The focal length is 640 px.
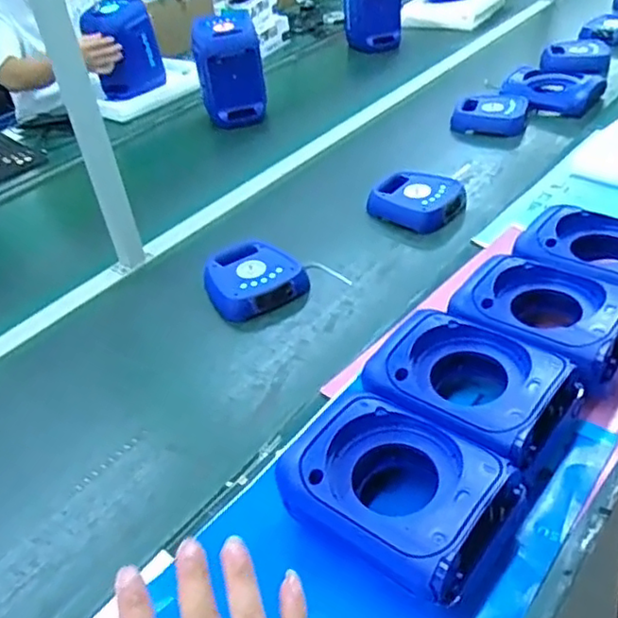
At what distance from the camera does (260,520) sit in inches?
28.73

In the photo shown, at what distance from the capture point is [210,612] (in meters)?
0.308

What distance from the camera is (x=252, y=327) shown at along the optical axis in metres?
1.024

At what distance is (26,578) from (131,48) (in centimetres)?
128.6

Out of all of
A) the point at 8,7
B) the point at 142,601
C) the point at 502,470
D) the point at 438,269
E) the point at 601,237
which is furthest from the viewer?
the point at 8,7

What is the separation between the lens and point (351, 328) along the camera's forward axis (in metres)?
1.001

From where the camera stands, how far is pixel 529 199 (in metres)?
1.202

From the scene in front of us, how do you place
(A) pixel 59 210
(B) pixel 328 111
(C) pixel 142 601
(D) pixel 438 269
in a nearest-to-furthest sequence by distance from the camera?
1. (C) pixel 142 601
2. (D) pixel 438 269
3. (A) pixel 59 210
4. (B) pixel 328 111

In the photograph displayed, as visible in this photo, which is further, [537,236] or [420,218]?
[420,218]

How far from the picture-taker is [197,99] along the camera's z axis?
170.8cm

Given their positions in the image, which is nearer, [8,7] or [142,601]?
[142,601]

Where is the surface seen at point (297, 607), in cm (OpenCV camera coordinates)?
(-0.6, 15.1, 31.9)

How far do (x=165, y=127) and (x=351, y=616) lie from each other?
135.4cm

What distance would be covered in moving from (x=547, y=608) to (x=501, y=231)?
658 millimetres

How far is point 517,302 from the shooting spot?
3.057 feet

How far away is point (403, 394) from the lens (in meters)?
0.765

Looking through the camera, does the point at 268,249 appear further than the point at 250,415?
Yes

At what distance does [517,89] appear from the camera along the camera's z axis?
4.863ft

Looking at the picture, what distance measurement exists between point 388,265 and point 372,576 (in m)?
0.591

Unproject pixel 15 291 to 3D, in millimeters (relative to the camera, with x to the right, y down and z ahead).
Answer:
(-577, -34, 1255)

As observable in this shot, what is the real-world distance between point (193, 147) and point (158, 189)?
14.6 centimetres

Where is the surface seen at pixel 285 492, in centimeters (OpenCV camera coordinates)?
(-2.6, 20.6, 70.7)

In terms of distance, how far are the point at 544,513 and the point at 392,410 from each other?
203 millimetres
